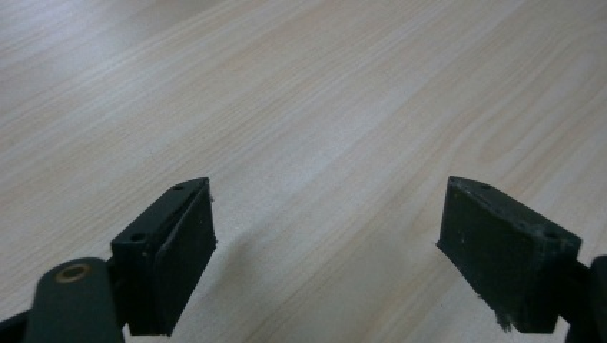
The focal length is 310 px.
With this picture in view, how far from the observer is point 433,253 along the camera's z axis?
0.11 m

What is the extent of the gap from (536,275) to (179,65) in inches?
6.47

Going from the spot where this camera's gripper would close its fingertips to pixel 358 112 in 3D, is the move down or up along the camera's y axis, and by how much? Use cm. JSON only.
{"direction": "up", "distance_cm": 3.5}

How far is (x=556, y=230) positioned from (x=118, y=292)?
0.293 feet

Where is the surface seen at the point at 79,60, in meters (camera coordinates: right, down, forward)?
(-0.116, -0.057, 0.159)

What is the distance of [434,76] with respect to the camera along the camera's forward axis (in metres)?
0.16

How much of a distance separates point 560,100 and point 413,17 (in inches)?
3.40

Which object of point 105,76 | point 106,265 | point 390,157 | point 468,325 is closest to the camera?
point 106,265

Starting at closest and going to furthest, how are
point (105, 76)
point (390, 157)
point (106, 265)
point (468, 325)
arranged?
1. point (106, 265)
2. point (468, 325)
3. point (390, 157)
4. point (105, 76)

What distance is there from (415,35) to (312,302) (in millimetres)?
148

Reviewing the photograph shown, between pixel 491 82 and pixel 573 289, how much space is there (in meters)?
0.12

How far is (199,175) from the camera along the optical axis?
0.423 ft

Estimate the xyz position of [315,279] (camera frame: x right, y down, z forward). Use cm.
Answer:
(0.4, 3.8, 11.0)

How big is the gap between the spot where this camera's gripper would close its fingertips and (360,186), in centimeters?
1.9

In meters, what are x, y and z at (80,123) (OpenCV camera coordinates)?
(-0.102, -0.022, 0.141)

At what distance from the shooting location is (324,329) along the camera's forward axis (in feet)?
0.34

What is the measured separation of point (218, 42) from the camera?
0.17m

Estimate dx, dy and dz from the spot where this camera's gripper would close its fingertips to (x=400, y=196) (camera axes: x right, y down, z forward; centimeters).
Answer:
(2.9, 0.3, 1.2)

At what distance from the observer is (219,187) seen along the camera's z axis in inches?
4.98

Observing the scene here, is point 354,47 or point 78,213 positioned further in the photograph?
point 354,47

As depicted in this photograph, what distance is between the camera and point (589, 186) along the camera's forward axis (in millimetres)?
128

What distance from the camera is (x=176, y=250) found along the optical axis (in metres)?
0.07

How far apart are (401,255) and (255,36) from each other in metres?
0.13

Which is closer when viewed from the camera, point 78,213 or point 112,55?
point 78,213

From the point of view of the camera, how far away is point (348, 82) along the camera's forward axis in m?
0.15

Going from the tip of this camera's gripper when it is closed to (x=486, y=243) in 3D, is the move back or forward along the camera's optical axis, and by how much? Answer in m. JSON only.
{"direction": "back", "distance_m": 0.038}

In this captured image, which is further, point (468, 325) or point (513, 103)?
point (513, 103)
